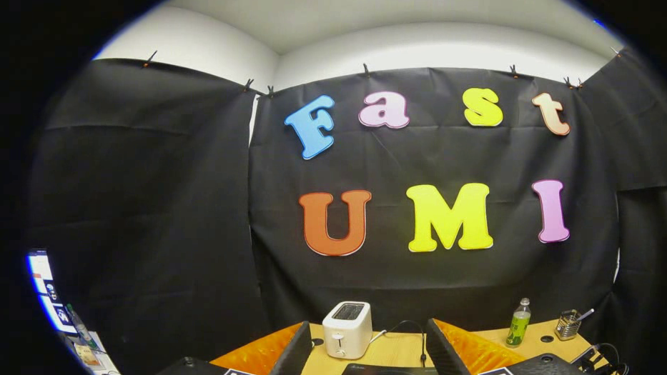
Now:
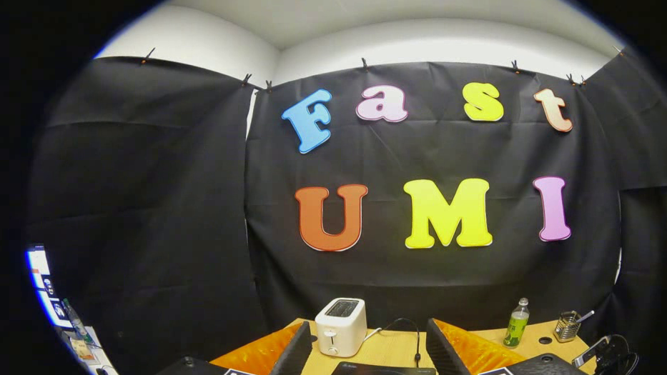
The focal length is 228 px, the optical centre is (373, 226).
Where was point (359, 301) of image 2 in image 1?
[365, 304]
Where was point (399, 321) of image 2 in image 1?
[404, 323]
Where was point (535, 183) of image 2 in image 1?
[534, 186]
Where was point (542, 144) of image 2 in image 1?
[541, 148]
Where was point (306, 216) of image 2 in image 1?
[310, 221]
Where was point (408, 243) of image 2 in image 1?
[411, 246]
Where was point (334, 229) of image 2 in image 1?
[338, 234]
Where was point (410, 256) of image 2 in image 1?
[413, 259]
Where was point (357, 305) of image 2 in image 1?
[362, 308]
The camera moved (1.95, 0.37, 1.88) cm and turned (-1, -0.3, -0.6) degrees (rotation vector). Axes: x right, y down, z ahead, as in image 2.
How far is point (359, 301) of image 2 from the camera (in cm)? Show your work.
In image 1: (365, 304)
Lens distortion: too large to triangulate
Estimated depth ~ 72.2 cm
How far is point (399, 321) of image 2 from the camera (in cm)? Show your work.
In image 1: (404, 323)
Lens distortion: too large to triangulate
Estimated depth ~ 83.9 cm
